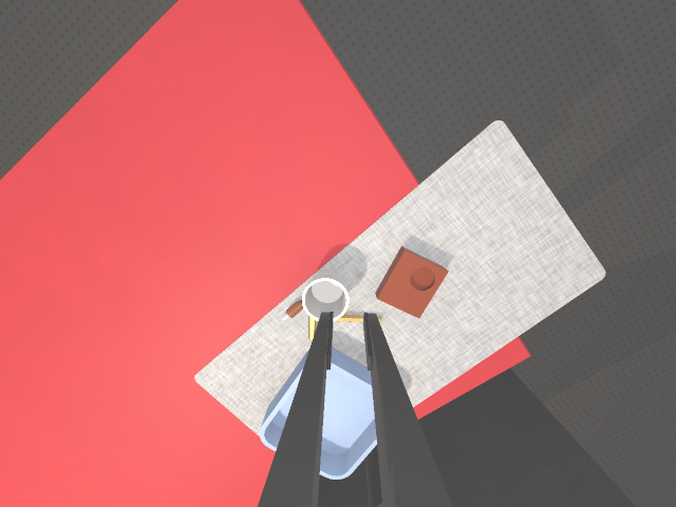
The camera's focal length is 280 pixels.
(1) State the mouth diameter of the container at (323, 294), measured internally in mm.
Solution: 42 mm
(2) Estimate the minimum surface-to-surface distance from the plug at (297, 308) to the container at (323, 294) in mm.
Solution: 10 mm
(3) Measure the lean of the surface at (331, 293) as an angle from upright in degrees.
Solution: 90°
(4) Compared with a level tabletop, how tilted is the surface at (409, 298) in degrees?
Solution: 0°
